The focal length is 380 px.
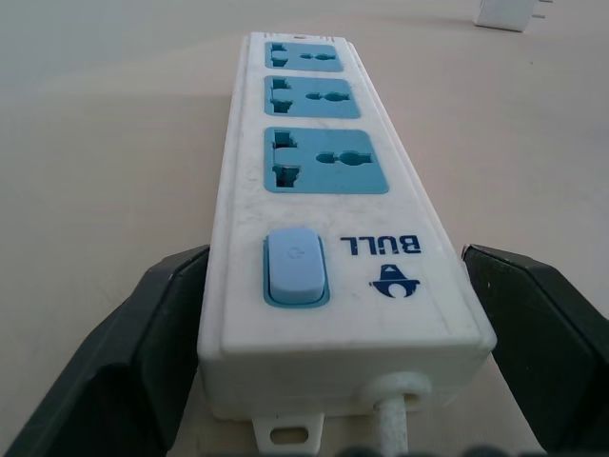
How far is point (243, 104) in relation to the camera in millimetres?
126

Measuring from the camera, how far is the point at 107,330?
6.3 cm

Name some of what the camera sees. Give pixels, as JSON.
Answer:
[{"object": "white charger", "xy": [509, 12]}]

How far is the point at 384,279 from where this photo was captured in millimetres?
73

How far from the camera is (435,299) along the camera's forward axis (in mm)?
71

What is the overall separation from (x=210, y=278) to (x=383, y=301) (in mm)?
34

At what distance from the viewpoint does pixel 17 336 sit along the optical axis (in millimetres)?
99

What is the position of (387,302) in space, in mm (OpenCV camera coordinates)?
(15, 13, 69)

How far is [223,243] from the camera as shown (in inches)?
3.22

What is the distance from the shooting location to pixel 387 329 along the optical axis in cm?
6.5

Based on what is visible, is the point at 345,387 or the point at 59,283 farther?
the point at 59,283

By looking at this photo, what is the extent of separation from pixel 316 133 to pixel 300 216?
38 millimetres

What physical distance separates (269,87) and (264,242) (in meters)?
0.076

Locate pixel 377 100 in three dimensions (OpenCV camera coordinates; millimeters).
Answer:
(26, -47, 135)

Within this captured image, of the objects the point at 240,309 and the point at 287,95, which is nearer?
the point at 240,309

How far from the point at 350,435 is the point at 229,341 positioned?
45 millimetres

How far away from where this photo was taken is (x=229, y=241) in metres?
0.081

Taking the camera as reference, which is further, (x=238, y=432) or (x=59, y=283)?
(x=59, y=283)
